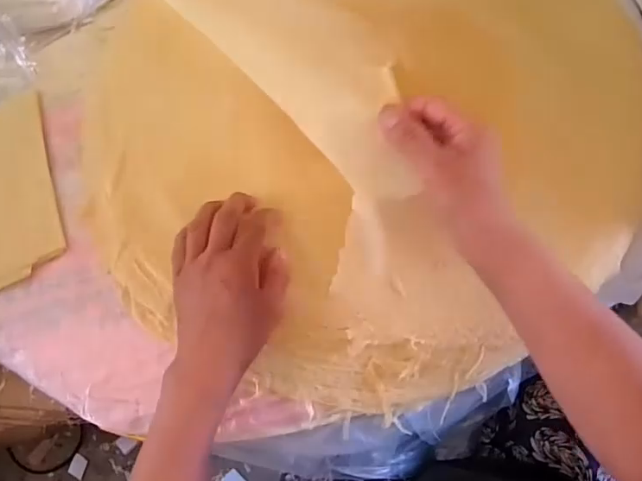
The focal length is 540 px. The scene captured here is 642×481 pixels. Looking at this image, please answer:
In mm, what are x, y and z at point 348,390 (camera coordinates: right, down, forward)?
(22, 120, 414)

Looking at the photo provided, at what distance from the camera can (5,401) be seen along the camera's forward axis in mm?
468

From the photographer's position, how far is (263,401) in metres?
0.41

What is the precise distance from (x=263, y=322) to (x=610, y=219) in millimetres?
311

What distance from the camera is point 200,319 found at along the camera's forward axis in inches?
14.11

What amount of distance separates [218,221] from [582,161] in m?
0.31

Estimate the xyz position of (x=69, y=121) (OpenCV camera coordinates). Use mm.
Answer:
(-259, -123, 497)

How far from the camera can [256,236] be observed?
1.290 feet

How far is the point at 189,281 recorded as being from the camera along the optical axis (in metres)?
0.38

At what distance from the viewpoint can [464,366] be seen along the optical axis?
0.42m

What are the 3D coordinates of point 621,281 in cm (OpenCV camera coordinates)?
(27.9, 3.7, 43.9)

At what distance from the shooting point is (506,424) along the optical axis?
1.587 feet

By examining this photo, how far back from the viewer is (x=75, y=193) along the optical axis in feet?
1.54

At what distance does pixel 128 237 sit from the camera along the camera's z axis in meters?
0.44
